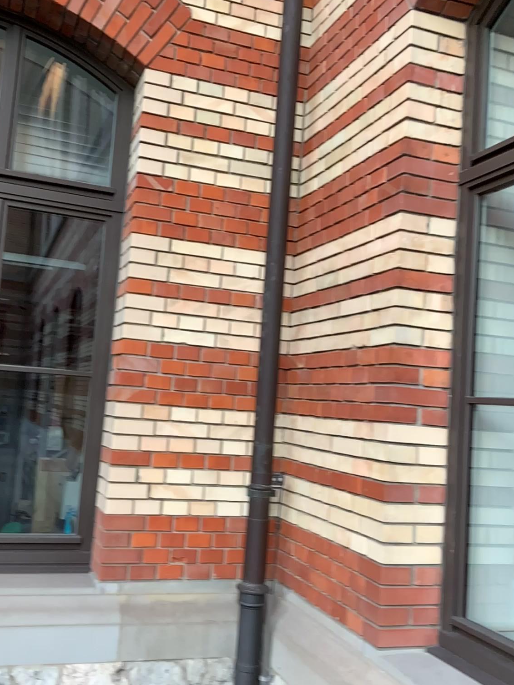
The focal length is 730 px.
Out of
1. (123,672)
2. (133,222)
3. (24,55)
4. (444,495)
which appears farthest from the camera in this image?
(24,55)

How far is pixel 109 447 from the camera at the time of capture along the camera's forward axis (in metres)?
3.23

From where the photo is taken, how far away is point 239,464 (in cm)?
341

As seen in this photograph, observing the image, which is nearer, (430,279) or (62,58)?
(430,279)

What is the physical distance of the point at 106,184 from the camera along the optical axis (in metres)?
3.56

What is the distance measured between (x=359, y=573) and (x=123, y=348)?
1.42 m

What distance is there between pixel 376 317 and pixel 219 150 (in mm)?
1249

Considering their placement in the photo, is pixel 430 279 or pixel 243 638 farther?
pixel 243 638

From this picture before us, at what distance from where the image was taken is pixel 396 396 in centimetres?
271

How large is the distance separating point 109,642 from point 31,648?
322mm

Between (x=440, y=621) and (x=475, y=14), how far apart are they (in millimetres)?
2249

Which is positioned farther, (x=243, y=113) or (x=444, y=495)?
(x=243, y=113)

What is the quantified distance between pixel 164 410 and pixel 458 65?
1.89m

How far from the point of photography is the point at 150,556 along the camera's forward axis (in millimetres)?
3262

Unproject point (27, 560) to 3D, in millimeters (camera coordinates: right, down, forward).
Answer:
(-1032, 981, 3259)

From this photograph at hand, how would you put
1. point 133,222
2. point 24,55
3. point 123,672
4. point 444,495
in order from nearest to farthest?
point 444,495
point 123,672
point 133,222
point 24,55

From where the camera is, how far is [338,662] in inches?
103

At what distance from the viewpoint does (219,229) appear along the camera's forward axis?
3447mm

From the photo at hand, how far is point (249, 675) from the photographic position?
320cm

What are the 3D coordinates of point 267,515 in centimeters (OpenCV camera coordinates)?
(5, 80, 336)

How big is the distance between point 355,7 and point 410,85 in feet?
2.08

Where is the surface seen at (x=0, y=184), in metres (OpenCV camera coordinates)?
(-1.20, -0.74, 3.34)

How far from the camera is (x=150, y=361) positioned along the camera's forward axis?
333cm
